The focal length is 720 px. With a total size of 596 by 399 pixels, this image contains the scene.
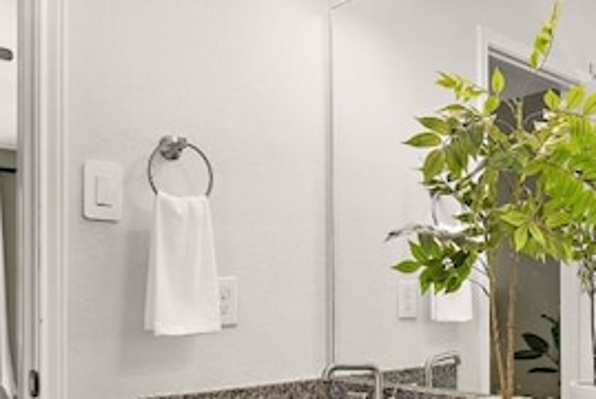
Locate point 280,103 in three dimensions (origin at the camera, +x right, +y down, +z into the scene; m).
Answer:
(-0.04, -0.26, 2.09)

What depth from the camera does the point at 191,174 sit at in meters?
1.90

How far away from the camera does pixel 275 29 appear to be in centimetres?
211

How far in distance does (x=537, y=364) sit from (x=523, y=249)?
12.7 inches

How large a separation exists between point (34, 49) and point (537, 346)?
1.28 meters

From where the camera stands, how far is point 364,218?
2052mm

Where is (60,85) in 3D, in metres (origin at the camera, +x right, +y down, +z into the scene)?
(-0.50, -0.24, 1.73)

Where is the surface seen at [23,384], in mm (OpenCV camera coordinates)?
(-602, 419, 1684)

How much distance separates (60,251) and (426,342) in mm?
906

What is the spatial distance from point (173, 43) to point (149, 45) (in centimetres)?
7

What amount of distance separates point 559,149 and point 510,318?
15.0 inches

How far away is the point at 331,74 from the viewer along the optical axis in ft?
7.20

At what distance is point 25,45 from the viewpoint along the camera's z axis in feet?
5.77

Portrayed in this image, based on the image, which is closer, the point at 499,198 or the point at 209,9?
the point at 499,198

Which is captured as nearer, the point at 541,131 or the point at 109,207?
the point at 541,131

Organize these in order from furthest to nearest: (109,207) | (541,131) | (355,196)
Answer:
1. (355,196)
2. (109,207)
3. (541,131)

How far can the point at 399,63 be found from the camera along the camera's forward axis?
2.01 m

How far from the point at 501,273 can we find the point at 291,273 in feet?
2.17

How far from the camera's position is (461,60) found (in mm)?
1828

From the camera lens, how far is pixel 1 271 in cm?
594

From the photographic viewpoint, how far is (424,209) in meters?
1.92

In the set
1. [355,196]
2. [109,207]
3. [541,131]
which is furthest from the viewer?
[355,196]

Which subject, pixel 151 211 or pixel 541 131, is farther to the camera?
pixel 151 211
